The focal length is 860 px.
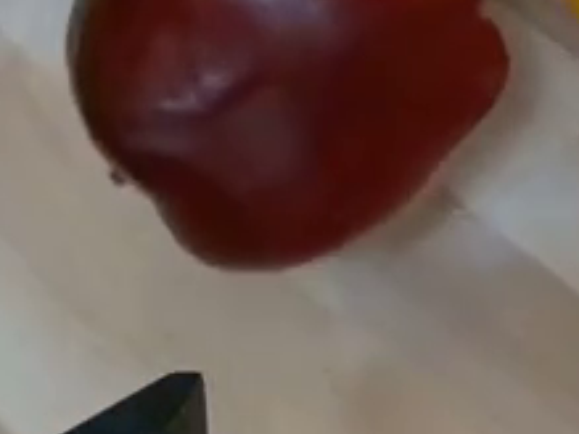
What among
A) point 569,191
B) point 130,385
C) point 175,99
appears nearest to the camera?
point 175,99

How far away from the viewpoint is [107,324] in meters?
0.25

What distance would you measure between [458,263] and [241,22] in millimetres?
84

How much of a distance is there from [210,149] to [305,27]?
0.092 ft

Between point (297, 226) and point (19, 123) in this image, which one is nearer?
point (297, 226)

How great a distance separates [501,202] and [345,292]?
1.82 inches

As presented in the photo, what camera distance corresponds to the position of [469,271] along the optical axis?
8.24 inches

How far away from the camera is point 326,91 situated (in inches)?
6.32

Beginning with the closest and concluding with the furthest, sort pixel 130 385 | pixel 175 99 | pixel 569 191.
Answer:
pixel 175 99, pixel 569 191, pixel 130 385

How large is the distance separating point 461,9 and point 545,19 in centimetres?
4.3

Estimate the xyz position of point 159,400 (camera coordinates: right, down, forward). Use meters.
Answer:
(-0.014, 0.021, 0.097)

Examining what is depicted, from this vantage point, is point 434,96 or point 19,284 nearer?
point 434,96

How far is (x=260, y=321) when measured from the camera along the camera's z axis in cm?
23.1

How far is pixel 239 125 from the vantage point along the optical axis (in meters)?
0.16

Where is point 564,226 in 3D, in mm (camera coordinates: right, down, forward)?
(66, 2, 200)

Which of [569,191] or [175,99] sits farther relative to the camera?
[569,191]

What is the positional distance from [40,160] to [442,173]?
0.383ft

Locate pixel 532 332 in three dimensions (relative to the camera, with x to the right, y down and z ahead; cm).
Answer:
(5.9, 2.8, 20.3)

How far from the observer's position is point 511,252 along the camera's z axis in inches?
8.09

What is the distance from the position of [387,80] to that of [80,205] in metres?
0.12

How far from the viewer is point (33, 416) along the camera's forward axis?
0.26 meters

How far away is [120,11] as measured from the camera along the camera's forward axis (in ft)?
0.55

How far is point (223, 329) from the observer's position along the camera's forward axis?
0.770ft
